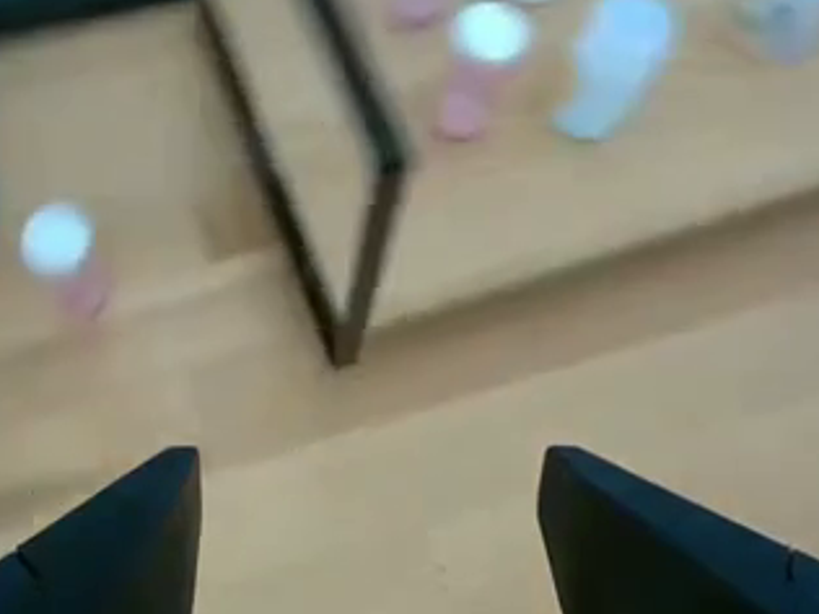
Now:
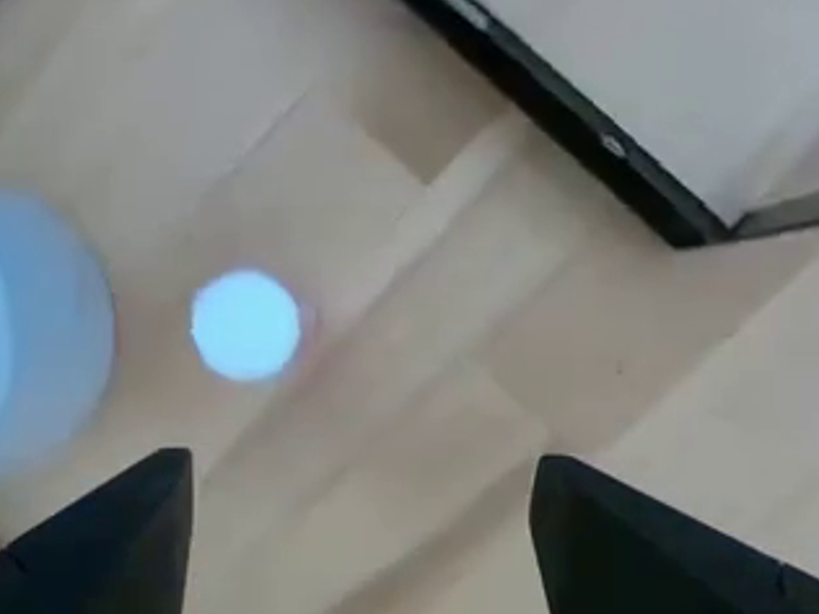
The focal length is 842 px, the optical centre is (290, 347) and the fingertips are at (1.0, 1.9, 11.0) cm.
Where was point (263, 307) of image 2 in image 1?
[71, 229]
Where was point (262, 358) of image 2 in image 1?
[58, 262]
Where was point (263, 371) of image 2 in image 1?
[54, 270]
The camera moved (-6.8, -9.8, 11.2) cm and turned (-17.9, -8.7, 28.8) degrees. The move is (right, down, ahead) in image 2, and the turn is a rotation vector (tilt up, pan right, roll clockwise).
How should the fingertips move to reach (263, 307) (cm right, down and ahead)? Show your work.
Match in image 1: (71, 229)
Lens distortion: small
Corrected for the turn = (71, 229) rotated by (17.9, 8.7, -28.8) degrees = (90, 58)
Shift in y = 58 - 307 = -249 px
Pixels from centre = 58 - 347 = -289 px
Depth = (focal length * move down - pixels from centre * move ahead) / shift = (842 * (-9.8) - (-289) * 11.2) / (-249) = (-8251.6 - (-3236.8)) / (-249) = -5014.8 / (-249) = 20.1 cm
Right of the camera = (x - centre x) * depth / focal length = (263 - 290) * 20.1 / 842 = -0.6 cm
Down from the camera = (y - centre y) * depth / focal length = (307 - 347) * 20.1 / 842 = -1.0 cm
Offset = (right, down, depth) - fingertips = (-0.6, -1.0, 20.1) - (1.0, 1.9, 11.0) = (-1.6, -2.9, 9.1) cm
Would the fingertips close on that exact spot? no
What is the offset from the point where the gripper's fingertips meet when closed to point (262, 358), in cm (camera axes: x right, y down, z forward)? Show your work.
Match in image 1: (58, 262)
Lens distortion: small
Corrected for the turn = (58, 262) rotated by (17.9, 8.7, -28.8) degrees = (98, 96)
Shift in y = 96 - 358 = -262 px
Pixels from centre = 96 - 347 = -251 px
Depth = (focal length * move down - pixels from centre * move ahead) / shift = (842 * (-9.8) - (-251) * 11.2) / (-262) = (-8251.6 - (-2811.2)) / (-262) = -5440.4 / (-262) = 20.8 cm
Right of the camera = (x - centre x) * depth / focal length = (262 - 290) * 20.8 / 842 = -0.7 cm
Down from the camera = (y - centre y) * depth / focal length = (358 - 347) * 20.8 / 842 = 0.3 cm
Offset = (right, down, depth) - fingertips = (-0.7, 0.3, 20.8) - (1.0, 1.9, 11.0) = (-1.7, -1.6, 9.8) cm
Would the fingertips close on that exact spot? no
